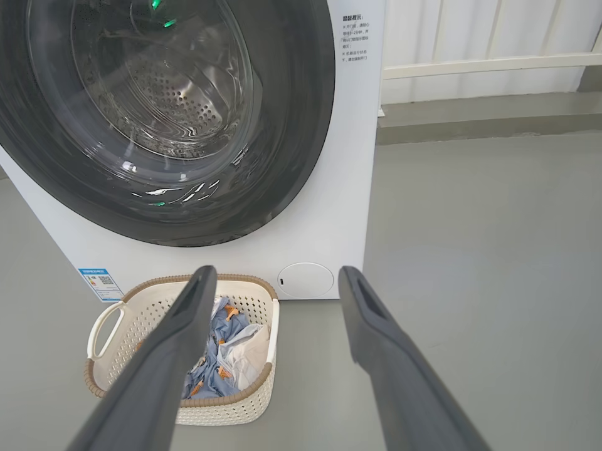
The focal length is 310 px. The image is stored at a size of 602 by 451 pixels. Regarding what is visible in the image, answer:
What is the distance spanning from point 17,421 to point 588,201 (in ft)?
4.282

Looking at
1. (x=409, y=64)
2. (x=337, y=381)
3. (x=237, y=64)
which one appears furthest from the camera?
(x=409, y=64)

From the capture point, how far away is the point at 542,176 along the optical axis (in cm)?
92.9

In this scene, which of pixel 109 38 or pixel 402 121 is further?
pixel 402 121

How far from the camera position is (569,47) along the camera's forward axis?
1.104 meters

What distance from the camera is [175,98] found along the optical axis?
415mm

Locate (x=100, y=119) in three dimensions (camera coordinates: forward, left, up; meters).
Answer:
(0.420, 0.291, 0.154)

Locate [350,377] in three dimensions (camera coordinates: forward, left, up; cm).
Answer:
(50.8, -7.9, -24.3)

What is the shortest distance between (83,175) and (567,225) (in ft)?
3.241

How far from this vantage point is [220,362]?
0.469m

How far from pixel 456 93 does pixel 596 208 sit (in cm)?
69.2

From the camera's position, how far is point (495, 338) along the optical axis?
21.64 inches

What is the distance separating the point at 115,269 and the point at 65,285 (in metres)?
0.275

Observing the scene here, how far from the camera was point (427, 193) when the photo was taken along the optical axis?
0.908 metres

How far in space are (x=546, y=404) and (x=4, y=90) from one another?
2.776 feet

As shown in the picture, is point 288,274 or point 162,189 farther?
point 288,274

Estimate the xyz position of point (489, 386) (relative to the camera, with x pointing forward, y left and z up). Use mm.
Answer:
(488, -281, -241)

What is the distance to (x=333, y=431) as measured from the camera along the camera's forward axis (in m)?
0.447

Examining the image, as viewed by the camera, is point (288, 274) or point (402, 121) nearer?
point (288, 274)

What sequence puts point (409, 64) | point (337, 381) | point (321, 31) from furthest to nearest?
point (409, 64) → point (337, 381) → point (321, 31)

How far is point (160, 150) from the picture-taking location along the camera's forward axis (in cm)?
45.0

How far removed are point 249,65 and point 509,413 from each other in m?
0.579

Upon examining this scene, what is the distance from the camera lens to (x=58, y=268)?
0.755 m
